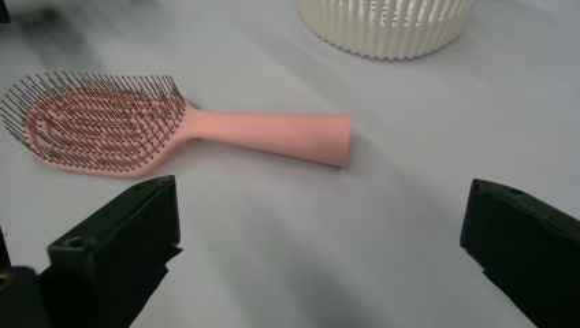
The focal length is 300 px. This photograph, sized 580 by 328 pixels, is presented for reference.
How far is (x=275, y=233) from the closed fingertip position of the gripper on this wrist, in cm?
6.4

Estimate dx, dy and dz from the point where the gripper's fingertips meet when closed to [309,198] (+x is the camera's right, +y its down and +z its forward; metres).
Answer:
(0.003, 0.014, 0.062)

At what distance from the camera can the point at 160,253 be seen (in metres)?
0.078

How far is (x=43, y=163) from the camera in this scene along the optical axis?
21.0cm

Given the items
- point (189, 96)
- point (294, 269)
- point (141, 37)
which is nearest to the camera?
point (294, 269)

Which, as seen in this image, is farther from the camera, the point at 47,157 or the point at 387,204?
the point at 47,157

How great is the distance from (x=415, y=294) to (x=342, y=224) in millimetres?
48

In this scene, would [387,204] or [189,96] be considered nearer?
[387,204]

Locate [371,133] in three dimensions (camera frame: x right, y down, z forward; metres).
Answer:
(0.053, -0.020, 0.194)

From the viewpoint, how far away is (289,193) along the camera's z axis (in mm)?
177

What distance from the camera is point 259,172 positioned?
187mm

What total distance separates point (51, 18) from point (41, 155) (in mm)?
205

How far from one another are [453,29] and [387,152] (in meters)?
0.110

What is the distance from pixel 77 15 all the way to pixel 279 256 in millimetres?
338

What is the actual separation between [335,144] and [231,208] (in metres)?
0.071

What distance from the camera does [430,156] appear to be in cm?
18.1

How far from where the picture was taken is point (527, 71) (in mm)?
212

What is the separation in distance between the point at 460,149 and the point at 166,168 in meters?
0.187

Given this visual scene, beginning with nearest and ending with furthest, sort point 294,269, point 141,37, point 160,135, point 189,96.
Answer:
point 294,269 → point 160,135 → point 189,96 → point 141,37

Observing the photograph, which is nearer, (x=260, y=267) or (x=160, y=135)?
(x=260, y=267)

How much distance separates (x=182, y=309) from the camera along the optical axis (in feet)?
0.489

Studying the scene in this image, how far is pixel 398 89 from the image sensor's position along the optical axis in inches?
8.36

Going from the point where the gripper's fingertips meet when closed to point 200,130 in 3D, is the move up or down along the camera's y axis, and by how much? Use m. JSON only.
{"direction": "up", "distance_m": 0.027}

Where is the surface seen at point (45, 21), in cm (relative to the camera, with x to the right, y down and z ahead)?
(-25.8, -15.1, 31.3)

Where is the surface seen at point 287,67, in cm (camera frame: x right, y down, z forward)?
(-0.1, -7.6, 23.4)

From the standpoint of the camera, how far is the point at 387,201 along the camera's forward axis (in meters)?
0.168

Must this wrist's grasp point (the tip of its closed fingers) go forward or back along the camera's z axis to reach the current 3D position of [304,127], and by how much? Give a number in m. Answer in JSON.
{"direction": "forward", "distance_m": 0.058}
